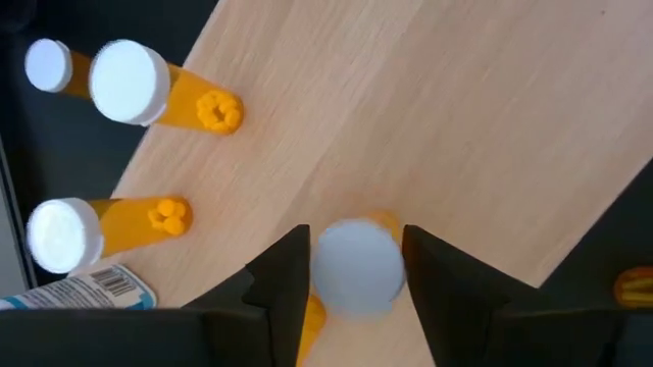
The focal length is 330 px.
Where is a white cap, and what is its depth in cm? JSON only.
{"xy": [64, 230], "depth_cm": 11.2}
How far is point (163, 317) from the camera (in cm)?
3.5
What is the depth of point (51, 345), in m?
0.037
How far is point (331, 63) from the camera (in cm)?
14.9
